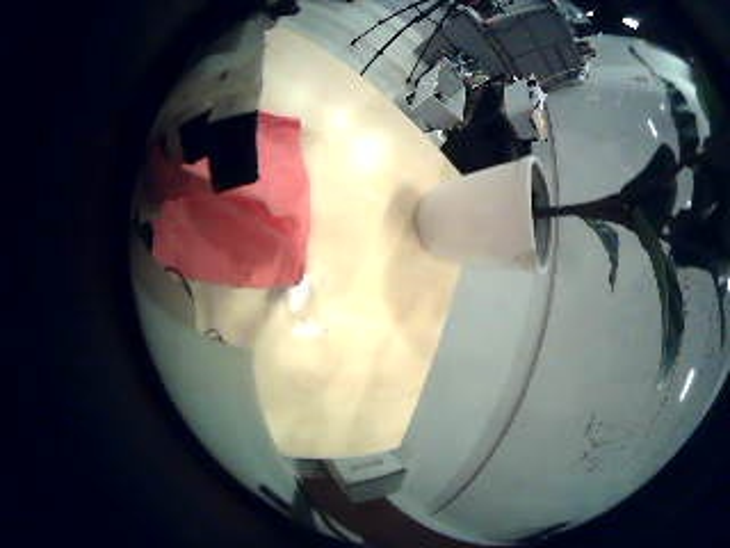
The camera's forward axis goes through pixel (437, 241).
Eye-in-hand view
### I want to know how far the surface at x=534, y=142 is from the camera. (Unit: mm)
Looks like 1011 mm.

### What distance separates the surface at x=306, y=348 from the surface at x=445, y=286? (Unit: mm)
Roughly 300 mm.

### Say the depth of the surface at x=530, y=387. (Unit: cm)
It's about 49.3 cm away.

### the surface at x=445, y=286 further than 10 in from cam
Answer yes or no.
yes

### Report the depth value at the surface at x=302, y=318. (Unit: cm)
Roughly 18.5 cm from the viewpoint.

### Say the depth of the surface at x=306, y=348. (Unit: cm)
The surface at x=306, y=348 sits about 18.3 cm away.

